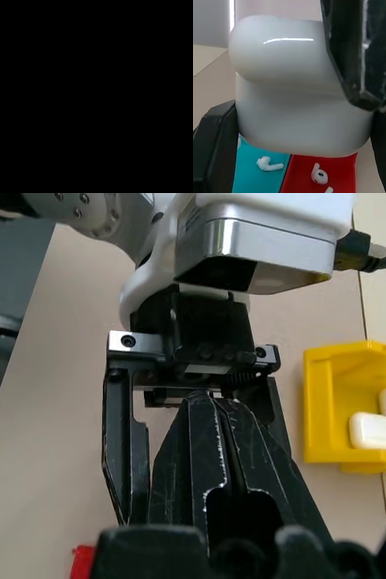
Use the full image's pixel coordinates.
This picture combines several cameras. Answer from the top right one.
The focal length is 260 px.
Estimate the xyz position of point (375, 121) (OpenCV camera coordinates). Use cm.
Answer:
(3.1, 0.9, 9.3)

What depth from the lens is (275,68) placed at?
71 mm

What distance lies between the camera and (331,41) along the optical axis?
0.205ft

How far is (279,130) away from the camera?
0.089 metres

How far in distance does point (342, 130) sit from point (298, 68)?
0.030 metres

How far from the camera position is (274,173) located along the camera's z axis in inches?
11.82

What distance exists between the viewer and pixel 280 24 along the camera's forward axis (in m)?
0.073

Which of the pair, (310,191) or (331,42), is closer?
(331,42)

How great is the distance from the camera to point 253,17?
0.076 m

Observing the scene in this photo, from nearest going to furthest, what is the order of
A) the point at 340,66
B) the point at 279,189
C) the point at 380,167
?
the point at 340,66 → the point at 380,167 → the point at 279,189

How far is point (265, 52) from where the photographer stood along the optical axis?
2.76 inches

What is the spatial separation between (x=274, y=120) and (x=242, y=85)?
16 mm

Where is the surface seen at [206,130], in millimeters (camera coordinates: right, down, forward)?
(-24, 10, 73)

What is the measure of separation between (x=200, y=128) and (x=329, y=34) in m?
0.045

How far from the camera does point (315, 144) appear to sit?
0.090m

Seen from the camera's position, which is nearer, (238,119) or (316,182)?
(238,119)

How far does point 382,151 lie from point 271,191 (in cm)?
21.5
